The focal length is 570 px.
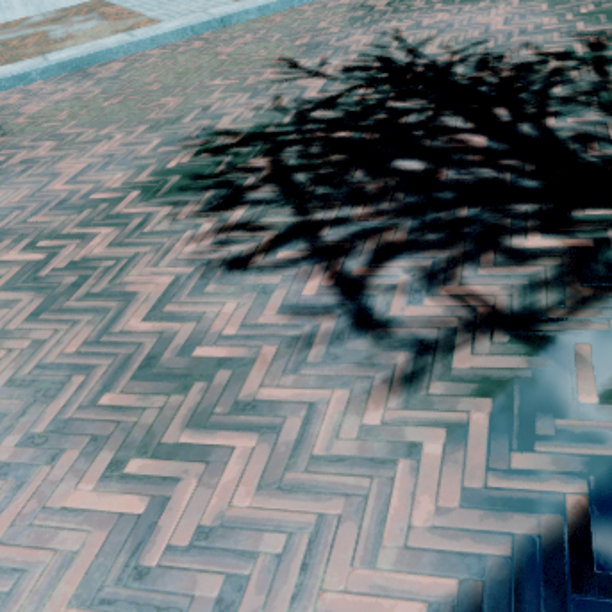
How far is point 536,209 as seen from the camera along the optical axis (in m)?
3.27

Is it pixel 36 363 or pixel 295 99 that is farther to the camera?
pixel 295 99

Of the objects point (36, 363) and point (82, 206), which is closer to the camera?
point (36, 363)

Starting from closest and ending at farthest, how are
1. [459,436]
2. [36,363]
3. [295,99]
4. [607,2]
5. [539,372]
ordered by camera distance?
[459,436], [539,372], [36,363], [295,99], [607,2]

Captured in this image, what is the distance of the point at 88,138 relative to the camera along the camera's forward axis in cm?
620

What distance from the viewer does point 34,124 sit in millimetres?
7013

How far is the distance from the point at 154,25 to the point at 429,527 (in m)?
9.77

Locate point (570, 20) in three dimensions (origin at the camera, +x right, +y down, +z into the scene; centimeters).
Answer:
(298, -319, 618)

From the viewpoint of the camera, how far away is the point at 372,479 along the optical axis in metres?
2.08

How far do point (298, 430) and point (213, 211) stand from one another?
7.47 ft

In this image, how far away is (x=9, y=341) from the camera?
11.4 feet

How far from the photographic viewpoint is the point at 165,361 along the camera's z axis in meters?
2.98

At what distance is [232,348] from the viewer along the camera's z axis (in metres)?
2.92

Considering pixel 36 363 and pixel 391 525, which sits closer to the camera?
pixel 391 525

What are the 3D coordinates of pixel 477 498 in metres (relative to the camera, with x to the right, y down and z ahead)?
(0.60, 0.68, 1.89)

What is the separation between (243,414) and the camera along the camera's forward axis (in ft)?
8.31

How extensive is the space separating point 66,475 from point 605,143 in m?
3.75

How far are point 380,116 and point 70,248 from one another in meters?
2.68

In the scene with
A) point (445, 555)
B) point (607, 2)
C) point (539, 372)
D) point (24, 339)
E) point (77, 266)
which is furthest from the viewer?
point (607, 2)

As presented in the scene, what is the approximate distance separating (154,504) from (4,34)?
12.2m

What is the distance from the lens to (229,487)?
2232 millimetres

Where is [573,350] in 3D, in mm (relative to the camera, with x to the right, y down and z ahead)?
(1166, 195, 2313)

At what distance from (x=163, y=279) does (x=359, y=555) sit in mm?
2258
